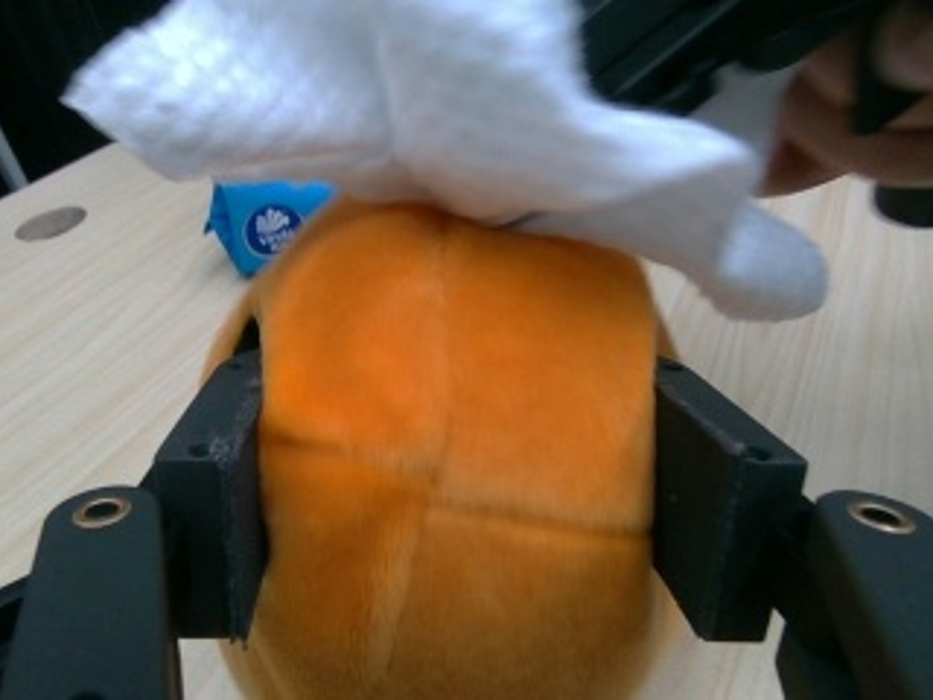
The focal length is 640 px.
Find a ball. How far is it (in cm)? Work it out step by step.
Position in the image: (450, 438)
Opposite edges: (260, 448), (651, 465)
Apparent span = √((651 − 260)² + (465 − 448)²) = 391 px
Actual span ≈ 5.1 cm
Depth = focal length × actual span ÷ apparent span = 640 × 5.1 ÷ 391 = 8.3 cm
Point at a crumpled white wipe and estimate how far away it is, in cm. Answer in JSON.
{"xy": [430, 100], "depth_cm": 8.0}
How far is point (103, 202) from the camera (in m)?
0.47
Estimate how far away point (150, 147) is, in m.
0.07
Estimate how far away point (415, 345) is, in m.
0.08
